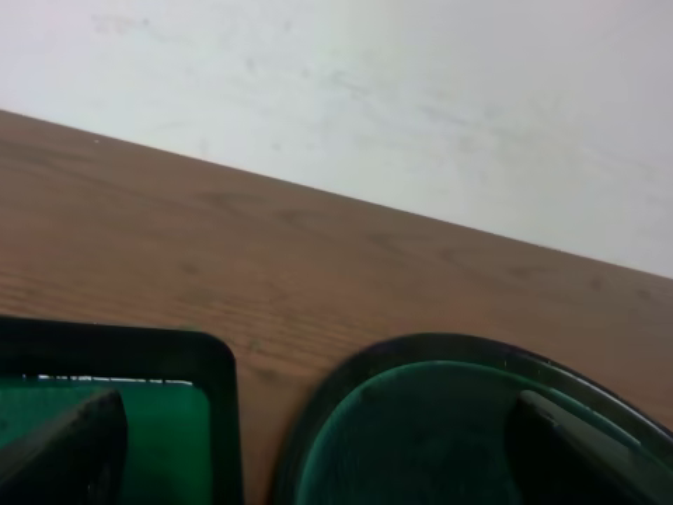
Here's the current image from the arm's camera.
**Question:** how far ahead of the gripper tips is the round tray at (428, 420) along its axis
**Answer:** The round tray at (428, 420): 6.6 inches.

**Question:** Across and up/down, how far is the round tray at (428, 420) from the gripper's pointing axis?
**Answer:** The alignment correction needed for the round tray at (428, 420) in gripper coordinates is 3.2 inches right and 6.9 inches down.

